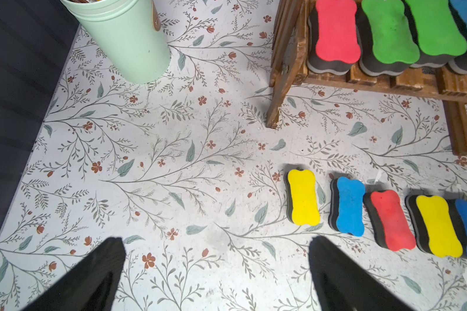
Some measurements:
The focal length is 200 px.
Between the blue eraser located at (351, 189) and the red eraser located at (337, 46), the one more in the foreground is the red eraser.
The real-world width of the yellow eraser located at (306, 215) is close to four centimetres.
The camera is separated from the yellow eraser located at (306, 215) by twenty-seven centimetres.
